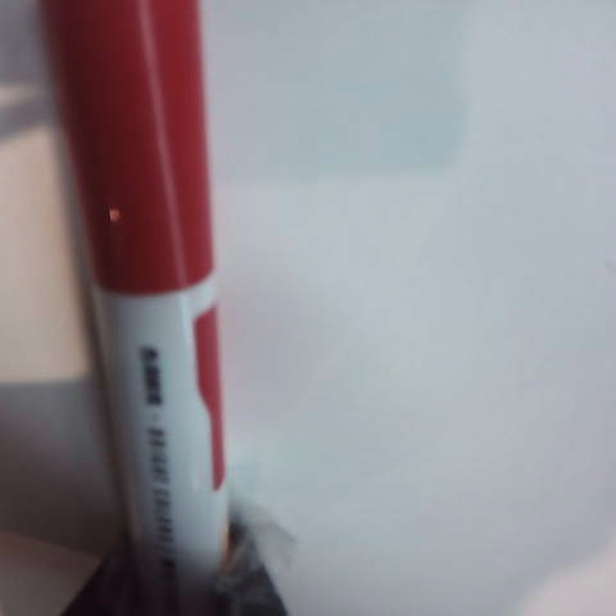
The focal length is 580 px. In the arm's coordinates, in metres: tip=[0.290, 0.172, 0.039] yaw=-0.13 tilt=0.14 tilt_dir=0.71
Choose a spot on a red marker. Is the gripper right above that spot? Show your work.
Red marker: at (126, 54)
Spot straight below the gripper: (188, 533)
Offset right in the image: about -0.005 m
Offset up in the image: about 0.072 m
Image right, in the arm's axes = (cos(yaw), sin(yaw)) = (cos(-0.13), sin(-0.13)) = (0.992, -0.130)
Image up, in the arm's axes = (-sin(yaw), cos(yaw)) = (0.130, 0.992)
Move = offset right * image right + offset up * image up = -0.005 * (0.992, -0.130) + 0.072 * (0.130, 0.992) = (0.004, 0.072) m
Goal = tip + move = (0.290, 0.172) + (0.004, 0.072) = (0.294, 0.244) m
Length of the move = sqrt(0.004^2 + 0.072^2) = 0.072 m
Lined up (within 0.02 m)? 0.072 >= 0.02, so no
